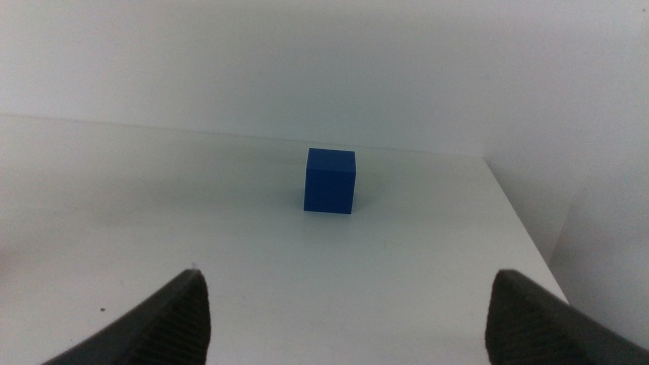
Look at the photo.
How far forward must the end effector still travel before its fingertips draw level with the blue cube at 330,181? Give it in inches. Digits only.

13.4

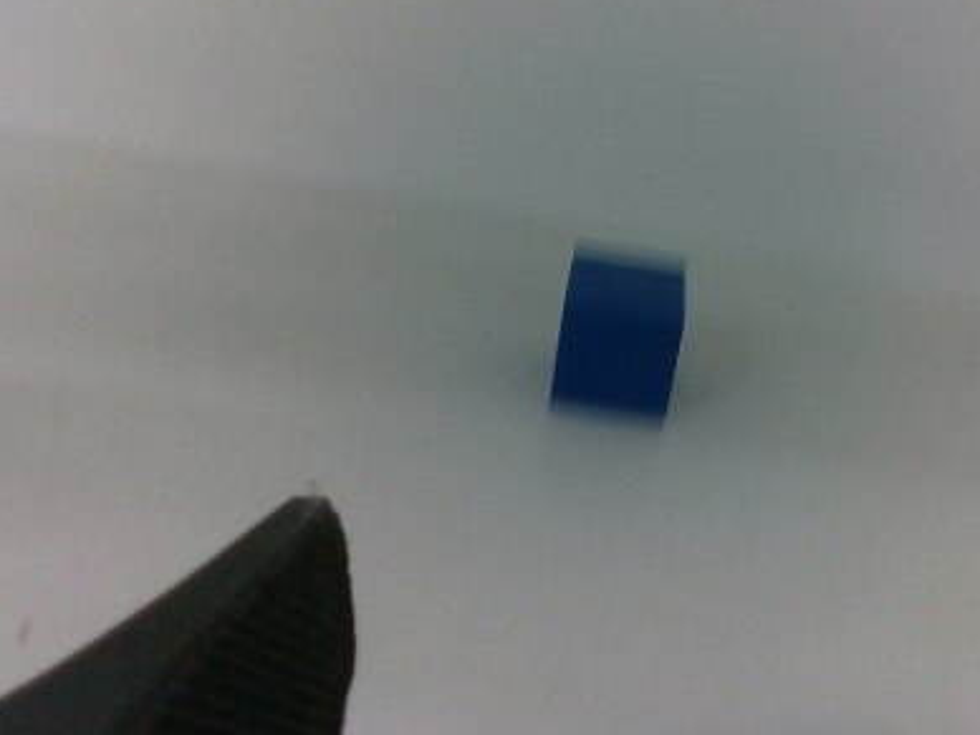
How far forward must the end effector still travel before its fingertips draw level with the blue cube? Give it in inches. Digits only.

13.2

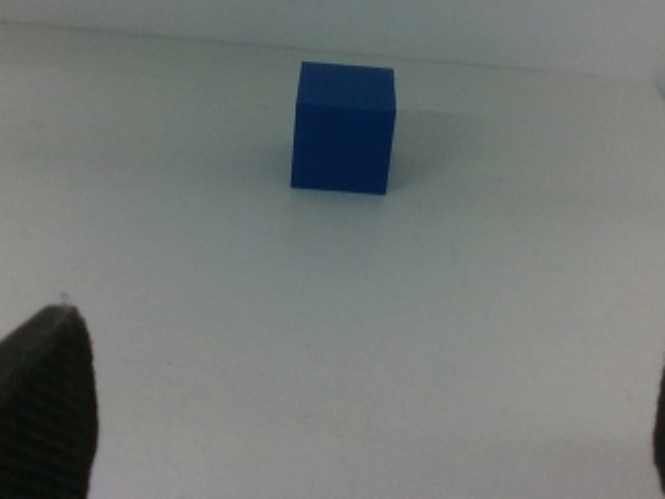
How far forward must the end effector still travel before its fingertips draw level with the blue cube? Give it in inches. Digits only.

13.3

